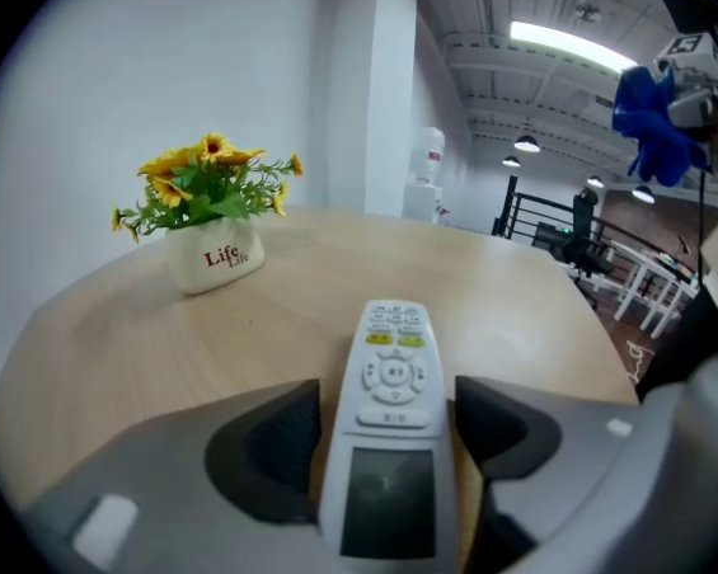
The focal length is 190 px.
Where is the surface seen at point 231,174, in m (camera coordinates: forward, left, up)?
(0.181, 0.147, 0.127)

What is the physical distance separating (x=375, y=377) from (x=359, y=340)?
0.074 ft

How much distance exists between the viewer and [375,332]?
0.327 ft

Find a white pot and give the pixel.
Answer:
(220, 259)

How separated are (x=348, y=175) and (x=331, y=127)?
0.875ft

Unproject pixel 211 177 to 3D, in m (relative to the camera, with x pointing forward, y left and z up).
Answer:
(0.165, 0.162, 0.118)

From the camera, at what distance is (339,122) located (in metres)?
0.738

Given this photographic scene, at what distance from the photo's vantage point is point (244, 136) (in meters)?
0.527

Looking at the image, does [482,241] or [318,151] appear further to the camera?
[318,151]

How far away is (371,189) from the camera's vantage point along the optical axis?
868 millimetres

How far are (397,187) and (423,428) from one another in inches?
47.74

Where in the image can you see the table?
[118,347]

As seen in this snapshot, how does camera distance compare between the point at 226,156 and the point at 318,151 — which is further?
the point at 318,151

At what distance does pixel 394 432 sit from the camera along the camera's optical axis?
62 mm

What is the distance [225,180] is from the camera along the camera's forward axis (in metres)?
0.176

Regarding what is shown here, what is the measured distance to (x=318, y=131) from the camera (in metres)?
0.754

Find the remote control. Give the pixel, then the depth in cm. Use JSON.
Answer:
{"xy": [395, 433], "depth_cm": 6.1}

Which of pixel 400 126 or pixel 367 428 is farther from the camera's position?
pixel 400 126

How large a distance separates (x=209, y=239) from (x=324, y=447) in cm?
21.9

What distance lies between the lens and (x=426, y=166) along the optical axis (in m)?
1.368
